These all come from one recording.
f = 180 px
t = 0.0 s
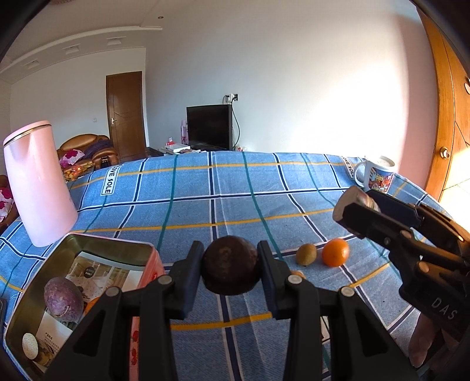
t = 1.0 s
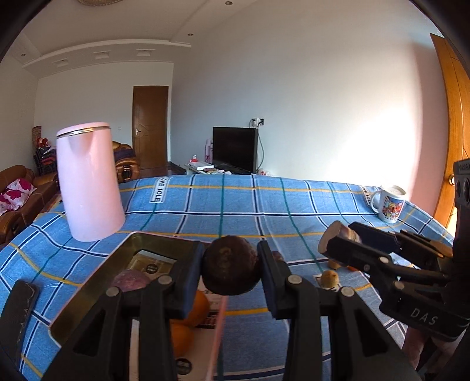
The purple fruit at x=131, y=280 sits 5.9 in from the camera.
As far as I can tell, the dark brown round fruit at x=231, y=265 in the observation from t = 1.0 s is 4.0 in from the camera.
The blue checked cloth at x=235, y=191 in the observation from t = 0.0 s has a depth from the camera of 13.8 in.
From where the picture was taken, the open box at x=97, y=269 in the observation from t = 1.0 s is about 6.0 in away.
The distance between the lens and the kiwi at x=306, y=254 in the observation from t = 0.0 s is 7.5 in.
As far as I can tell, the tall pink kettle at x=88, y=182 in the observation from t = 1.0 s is 9.4 in from the camera.
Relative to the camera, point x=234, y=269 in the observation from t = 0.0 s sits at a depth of 3.9 in.
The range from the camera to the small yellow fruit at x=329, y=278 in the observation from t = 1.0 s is 7.7 in.
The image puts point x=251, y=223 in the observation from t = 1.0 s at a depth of 14.4 in.
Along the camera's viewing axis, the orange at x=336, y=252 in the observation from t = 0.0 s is 7.1 in out.
